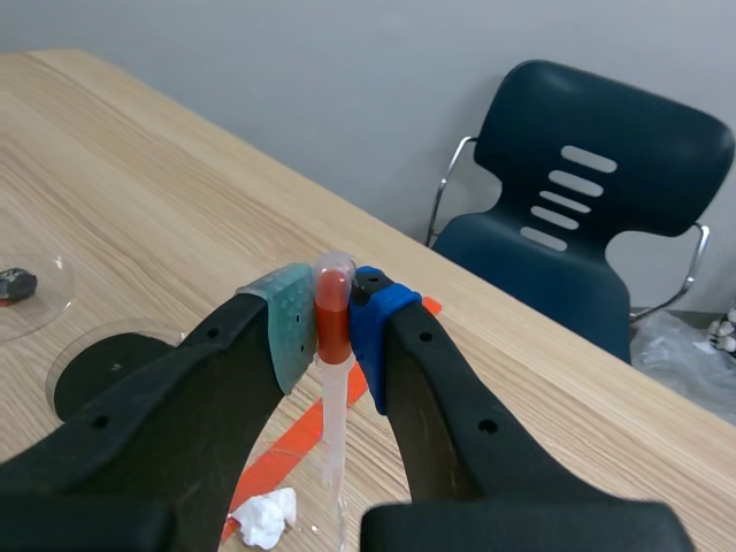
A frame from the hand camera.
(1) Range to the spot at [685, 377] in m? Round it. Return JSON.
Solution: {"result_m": 1.27}
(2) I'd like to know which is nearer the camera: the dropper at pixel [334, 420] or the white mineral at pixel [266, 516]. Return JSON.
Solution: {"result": "dropper"}
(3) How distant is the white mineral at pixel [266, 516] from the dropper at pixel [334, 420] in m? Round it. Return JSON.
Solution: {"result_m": 0.14}
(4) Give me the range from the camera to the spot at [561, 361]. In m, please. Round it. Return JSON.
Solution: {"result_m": 0.38}
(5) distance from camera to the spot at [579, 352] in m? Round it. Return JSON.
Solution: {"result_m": 0.39}
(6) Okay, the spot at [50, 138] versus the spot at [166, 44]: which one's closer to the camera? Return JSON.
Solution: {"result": "spot at [50, 138]"}
